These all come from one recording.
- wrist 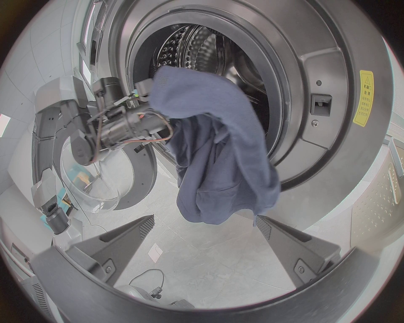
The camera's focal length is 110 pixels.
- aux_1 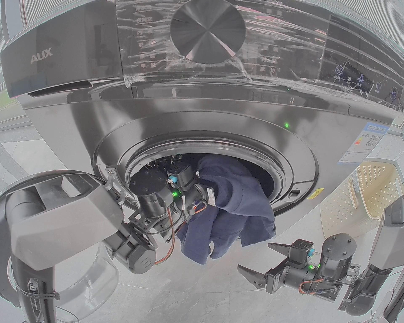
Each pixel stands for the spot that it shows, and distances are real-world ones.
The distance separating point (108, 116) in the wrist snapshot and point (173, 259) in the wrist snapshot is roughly 610 mm.
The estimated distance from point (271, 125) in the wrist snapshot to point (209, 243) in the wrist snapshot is 509 mm.
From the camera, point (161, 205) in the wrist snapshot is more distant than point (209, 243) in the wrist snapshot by 279 mm.
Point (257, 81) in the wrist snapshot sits 286 mm from the camera.
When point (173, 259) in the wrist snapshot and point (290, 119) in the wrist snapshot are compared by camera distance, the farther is point (173, 259) in the wrist snapshot.
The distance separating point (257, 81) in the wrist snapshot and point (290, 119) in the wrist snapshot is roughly 300 mm.
